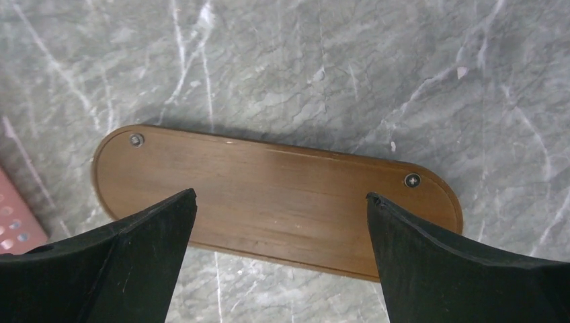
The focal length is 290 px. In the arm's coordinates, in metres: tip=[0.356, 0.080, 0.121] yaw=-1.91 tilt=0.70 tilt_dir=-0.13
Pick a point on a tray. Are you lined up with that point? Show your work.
Tray: at (269, 169)
Going straight down, the gripper lands at: (301, 165)
Gap right in the image ~ -0.026 m
Gap up in the image ~ -0.004 m
Image right, in the arm's axes = (cos(yaw), sin(yaw)) = (cos(-1.91), sin(-1.91)) = (-0.333, -0.943)
Image up, in the arm's axes = (-sin(yaw), cos(yaw)) = (0.943, -0.333)
Move = gap right * image right + gap up * image up = -0.026 * (-0.333, -0.943) + (-0.004) * (0.943, -0.333) = (0.005, 0.026) m
Target = tip + move = (0.356, 0.080) + (0.005, 0.026) = (0.361, 0.106) m
Distance to move = sqrt(0.005**2 + 0.026**2) = 0.026 m
Lined up (within 0.02 m)? 0.026 >= 0.02, so no
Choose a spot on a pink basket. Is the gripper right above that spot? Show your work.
Pink basket: at (16, 223)
Going straight down, the gripper lands at: (301, 165)
Gap right in the image ~ -0.281 m
Gap up in the image ~ -0.067 m
Image right, in the arm's axes = (cos(yaw), sin(yaw)) = (cos(-1.91), sin(-1.91)) = (-0.333, -0.943)
Image up, in the arm's axes = (-sin(yaw), cos(yaw)) = (0.943, -0.333)
Move = gap right * image right + gap up * image up = -0.281 * (-0.333, -0.943) + (-0.067) * (0.943, -0.333) = (0.030, 0.287) m
Target = tip + move = (0.356, 0.080) + (0.030, 0.287) = (0.386, 0.367) m
Distance to move = sqrt(0.030**2 + 0.287**2) = 0.289 m
Lined up (within 0.02 m)? 0.289 >= 0.02, so no
